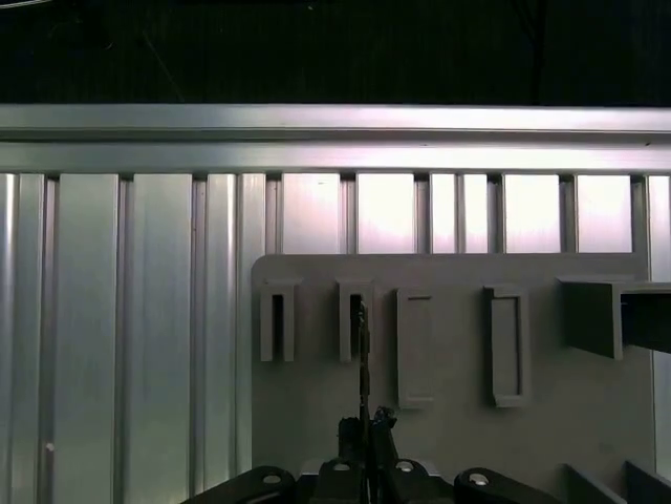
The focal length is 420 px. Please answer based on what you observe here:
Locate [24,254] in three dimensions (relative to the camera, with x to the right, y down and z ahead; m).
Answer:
(-0.164, -0.001, 0.216)

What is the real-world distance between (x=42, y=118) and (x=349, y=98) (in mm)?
905

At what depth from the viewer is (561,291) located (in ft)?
0.705

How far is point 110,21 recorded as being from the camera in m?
1.036

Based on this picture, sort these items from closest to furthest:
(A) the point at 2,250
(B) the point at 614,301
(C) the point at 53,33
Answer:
1. (B) the point at 614,301
2. (A) the point at 2,250
3. (C) the point at 53,33

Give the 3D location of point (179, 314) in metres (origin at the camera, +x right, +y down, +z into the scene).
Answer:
(-0.082, 0.030, 0.217)

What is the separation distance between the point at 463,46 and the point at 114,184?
1.066 metres

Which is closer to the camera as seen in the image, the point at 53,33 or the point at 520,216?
the point at 520,216

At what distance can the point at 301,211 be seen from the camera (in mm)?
220

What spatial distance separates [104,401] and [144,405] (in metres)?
0.021

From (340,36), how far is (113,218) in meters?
0.995

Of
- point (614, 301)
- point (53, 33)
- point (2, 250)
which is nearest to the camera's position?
point (614, 301)

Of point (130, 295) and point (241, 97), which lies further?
point (241, 97)

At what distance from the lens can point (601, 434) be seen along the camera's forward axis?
0.213 meters

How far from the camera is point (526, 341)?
20.2cm

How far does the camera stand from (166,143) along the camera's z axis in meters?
0.221

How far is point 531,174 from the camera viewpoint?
0.736 feet

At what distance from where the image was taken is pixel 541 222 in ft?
0.730

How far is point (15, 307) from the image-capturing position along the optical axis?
21.5 centimetres

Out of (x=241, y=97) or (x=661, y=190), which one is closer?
(x=661, y=190)

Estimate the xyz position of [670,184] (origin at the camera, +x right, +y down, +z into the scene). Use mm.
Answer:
(184, -40, 226)

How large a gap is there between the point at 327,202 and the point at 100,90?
1.074 meters

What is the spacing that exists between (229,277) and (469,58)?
1055 millimetres
